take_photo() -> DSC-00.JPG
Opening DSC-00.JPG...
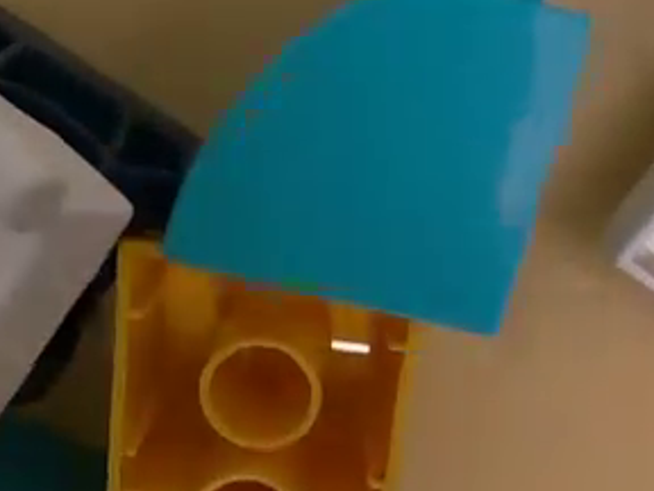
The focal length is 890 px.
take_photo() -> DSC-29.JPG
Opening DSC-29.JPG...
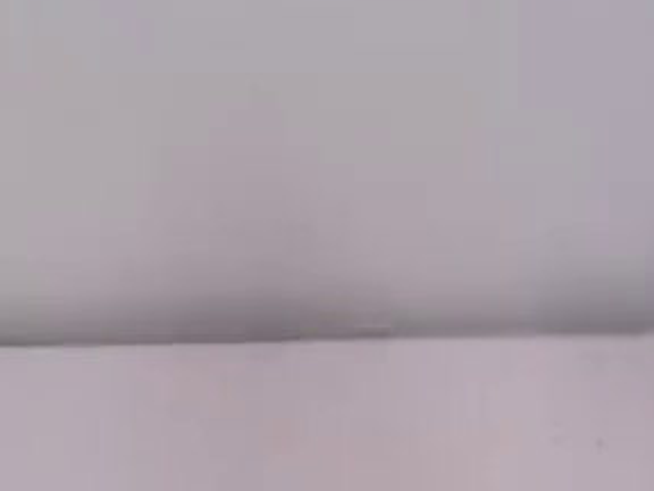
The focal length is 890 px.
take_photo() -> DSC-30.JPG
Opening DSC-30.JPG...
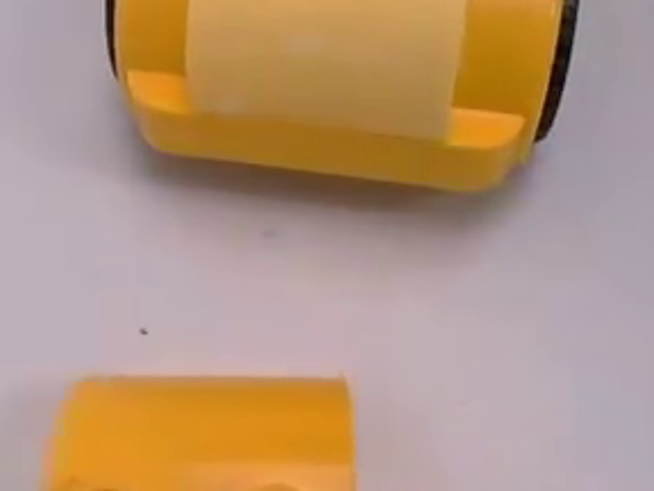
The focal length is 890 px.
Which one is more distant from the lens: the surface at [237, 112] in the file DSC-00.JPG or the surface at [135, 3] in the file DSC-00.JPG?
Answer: The surface at [135, 3] in the file DSC-00.JPG
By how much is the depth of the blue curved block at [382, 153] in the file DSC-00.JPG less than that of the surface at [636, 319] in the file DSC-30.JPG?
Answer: 45mm
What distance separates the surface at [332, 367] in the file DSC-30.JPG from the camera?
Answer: 118mm
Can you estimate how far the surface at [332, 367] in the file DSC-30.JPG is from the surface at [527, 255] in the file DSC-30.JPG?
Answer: 33mm
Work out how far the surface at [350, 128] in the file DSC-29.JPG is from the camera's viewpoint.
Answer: 496mm
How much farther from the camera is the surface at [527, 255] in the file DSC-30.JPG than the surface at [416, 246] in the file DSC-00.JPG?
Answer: 49mm
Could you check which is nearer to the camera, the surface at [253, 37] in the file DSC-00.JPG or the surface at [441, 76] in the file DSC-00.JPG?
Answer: The surface at [441, 76] in the file DSC-00.JPG
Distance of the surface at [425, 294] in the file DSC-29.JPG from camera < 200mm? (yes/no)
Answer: No
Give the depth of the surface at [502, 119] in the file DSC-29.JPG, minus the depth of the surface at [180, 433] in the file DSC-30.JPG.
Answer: 410mm
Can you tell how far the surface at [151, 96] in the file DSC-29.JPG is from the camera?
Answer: 474mm
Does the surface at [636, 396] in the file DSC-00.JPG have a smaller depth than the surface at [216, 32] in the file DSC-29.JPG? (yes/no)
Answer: Yes
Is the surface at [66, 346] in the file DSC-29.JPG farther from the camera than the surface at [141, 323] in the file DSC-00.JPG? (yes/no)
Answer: Yes
